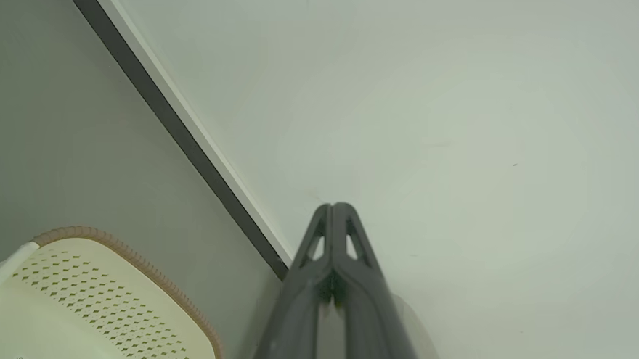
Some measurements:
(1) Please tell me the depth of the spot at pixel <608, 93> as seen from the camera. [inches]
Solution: 20.0 inches.
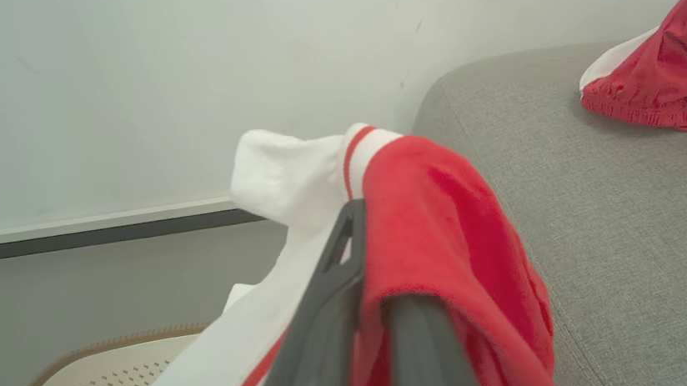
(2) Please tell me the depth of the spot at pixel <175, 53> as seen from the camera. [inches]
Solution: 23.4 inches.
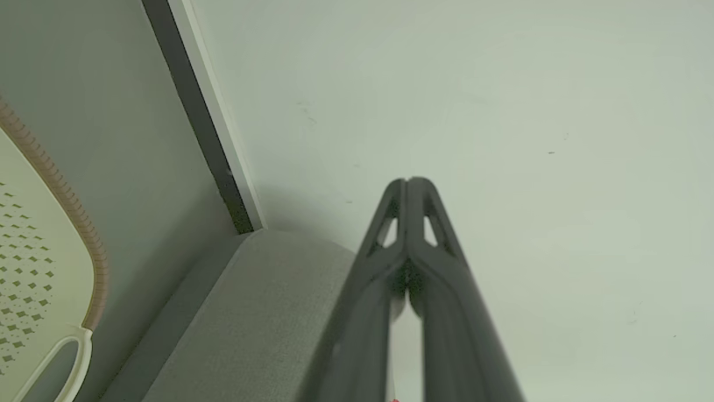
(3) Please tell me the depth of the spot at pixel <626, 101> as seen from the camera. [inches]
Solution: 17.6 inches.
